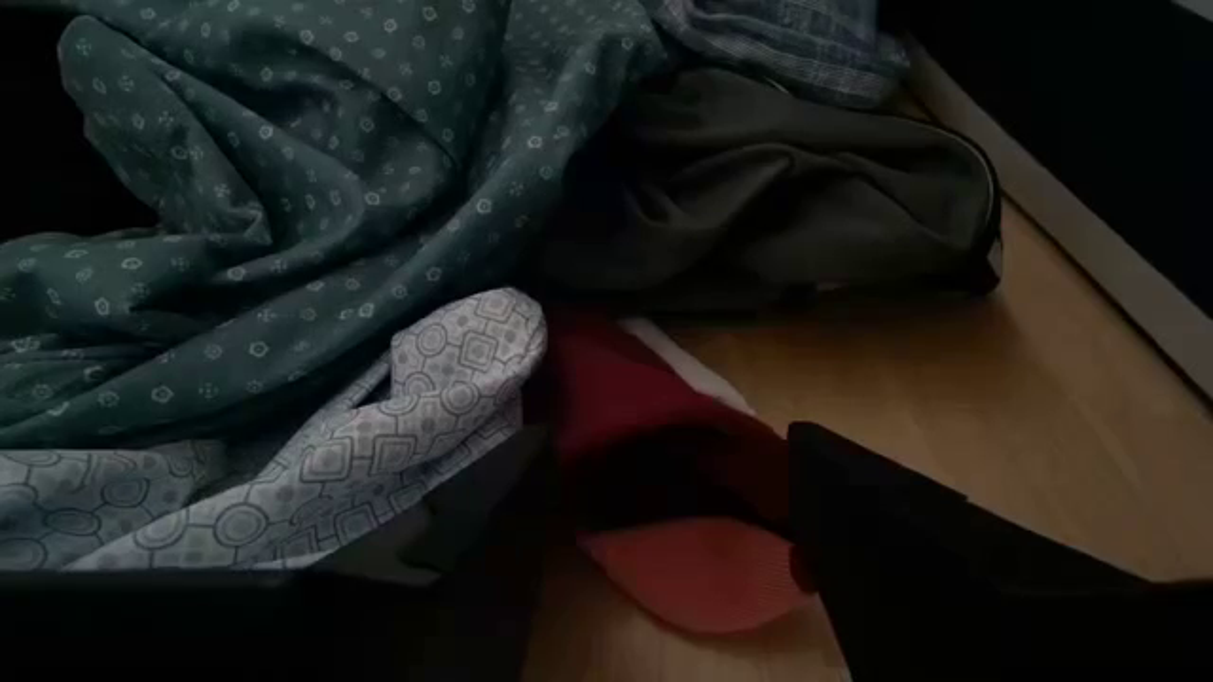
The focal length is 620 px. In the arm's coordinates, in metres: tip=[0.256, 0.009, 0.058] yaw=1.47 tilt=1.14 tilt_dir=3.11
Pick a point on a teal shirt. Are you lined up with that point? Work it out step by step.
Teal shirt: at (285, 171)
Where the gripper would land if lowered vertically: (683, 547)
Offset right in the image ≈ -0.082 m
Offset up in the image ≈ 0.063 m
Image right, in the arm's axes = (cos(yaw), sin(yaw)) = (cos(1.47), sin(1.47)) = (0.101, 0.995)
Image up, in the arm's axes = (-sin(yaw), cos(yaw)) = (-0.995, 0.101)
Move = offset right × image right + offset up × image up = -0.082 × (0.101, 0.995) + 0.063 × (-0.995, 0.101) = (-0.071, -0.075) m
Target = tip + move = (0.256, 0.009) + (-0.071, -0.075) = (0.185, -0.066) m
Distance to move = √((-0.071)² + (-0.075)²) = 0.103 m
Lined up (within 0.02 m)? 0.103 ≥ 0.02, so no
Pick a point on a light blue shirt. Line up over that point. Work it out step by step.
Light blue shirt: at (325, 446)
Where the gripper would land if lowered vertically: (683, 547)
Offset right in the image ≈ -0.057 m
Offset up in the image ≈ -0.003 m
Image right, in the arm's axes = (cos(yaw), sin(yaw)) = (cos(1.47), sin(1.47)) = (0.101, 0.995)
Image up, in the arm's axes = (-sin(yaw), cos(yaw)) = (-0.995, 0.101)
Move = offset right × image right + offset up × image up = -0.057 × (0.101, 0.995) + (-0.003) × (-0.995, 0.101) = (-0.003, -0.057) m
Target = tip + move = (0.256, 0.009) + (-0.003, -0.057) = (0.253, -0.048) m
Distance to move = √((-0.003)² + (-0.057)²) = 0.057 m
Lined up before the move (within 0.02 m)? 0.057 ≥ 0.02, so no
